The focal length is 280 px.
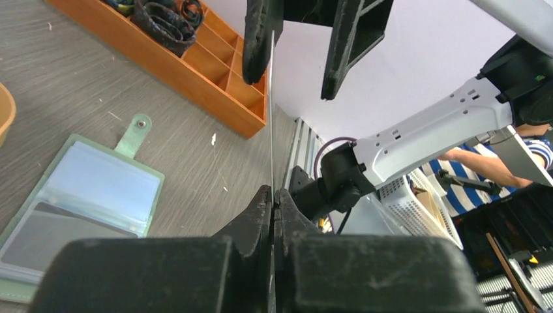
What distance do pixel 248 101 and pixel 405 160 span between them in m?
0.296

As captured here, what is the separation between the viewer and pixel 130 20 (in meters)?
0.384

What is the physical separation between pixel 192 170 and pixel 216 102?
0.136 m

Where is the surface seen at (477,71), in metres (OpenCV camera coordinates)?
(0.455, -0.196, 0.629)

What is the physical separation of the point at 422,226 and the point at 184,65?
79.3 cm

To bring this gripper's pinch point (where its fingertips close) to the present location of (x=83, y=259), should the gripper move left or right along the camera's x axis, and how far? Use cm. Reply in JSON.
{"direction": "left", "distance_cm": 2.0}

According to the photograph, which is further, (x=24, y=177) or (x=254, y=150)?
(x=254, y=150)

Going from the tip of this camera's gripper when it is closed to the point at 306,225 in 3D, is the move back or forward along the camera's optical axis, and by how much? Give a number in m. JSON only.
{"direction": "back", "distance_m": 0.059}

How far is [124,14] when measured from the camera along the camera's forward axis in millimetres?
381

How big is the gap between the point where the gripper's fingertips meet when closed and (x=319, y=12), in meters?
0.111

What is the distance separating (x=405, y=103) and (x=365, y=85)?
114mm

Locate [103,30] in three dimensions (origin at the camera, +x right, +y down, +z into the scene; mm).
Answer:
(-236, -175, 381)

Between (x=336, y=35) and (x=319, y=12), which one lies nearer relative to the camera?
(x=336, y=35)

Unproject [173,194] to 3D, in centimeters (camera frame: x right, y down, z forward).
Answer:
(-12.5, 4.4, 34.2)

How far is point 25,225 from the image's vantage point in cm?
21.4

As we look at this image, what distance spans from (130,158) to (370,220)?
618mm

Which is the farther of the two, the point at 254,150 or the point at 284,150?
the point at 284,150

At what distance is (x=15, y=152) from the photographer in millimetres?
245

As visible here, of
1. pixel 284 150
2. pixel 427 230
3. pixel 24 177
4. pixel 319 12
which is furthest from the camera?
pixel 427 230

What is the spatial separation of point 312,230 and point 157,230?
26.3 cm

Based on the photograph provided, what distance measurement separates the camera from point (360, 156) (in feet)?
1.395

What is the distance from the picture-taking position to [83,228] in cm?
24.1

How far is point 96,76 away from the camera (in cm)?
35.1

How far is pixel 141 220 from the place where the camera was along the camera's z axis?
28.4cm

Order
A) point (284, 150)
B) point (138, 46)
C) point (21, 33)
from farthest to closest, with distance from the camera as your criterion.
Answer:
point (284, 150) > point (138, 46) > point (21, 33)

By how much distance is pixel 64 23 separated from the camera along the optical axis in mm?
358

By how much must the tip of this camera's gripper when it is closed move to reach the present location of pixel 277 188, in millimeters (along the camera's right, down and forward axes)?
(4, 36, 362)
